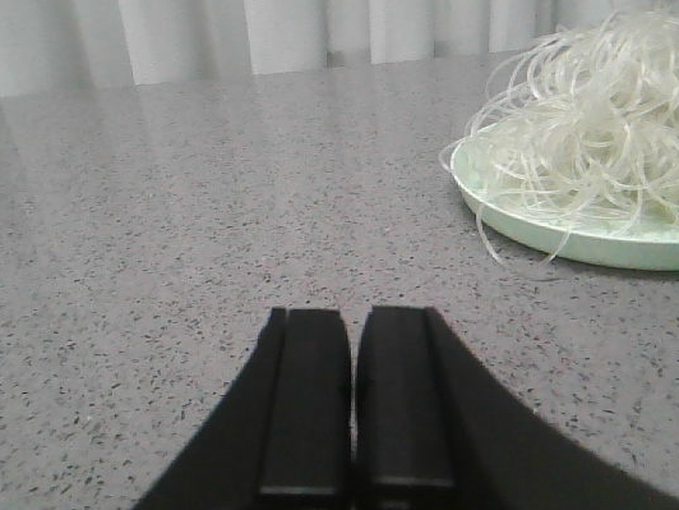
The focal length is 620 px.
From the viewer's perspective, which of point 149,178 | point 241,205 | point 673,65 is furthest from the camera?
point 149,178

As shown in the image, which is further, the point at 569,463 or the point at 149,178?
the point at 149,178

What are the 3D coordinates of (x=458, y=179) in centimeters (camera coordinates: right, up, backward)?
(6.2, 3.9, -32.4)

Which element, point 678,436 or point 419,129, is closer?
point 678,436

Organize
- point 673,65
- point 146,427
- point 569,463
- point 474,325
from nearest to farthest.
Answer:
point 569,463
point 146,427
point 474,325
point 673,65

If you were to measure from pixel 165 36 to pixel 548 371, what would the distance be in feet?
1.912

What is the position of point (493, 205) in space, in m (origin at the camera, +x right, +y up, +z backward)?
(0.074, 0.024, -0.299)

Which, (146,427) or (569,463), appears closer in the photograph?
(569,463)

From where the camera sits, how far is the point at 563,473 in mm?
69

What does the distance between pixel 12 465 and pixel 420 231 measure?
20.0 centimetres

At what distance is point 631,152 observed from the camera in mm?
289

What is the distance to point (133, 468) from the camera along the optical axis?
0.206 metres

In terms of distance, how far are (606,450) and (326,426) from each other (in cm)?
14.1

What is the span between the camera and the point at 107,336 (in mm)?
270

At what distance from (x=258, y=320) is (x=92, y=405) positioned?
70mm

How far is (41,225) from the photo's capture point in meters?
0.378

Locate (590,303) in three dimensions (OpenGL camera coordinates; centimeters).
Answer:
(10.2, -2.0, -25.5)

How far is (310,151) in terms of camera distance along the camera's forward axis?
0.445 metres

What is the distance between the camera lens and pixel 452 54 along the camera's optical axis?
0.712 m

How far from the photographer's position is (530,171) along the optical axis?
308 millimetres

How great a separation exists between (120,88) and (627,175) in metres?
0.550

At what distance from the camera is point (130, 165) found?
0.456 meters

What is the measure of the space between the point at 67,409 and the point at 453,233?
189 mm
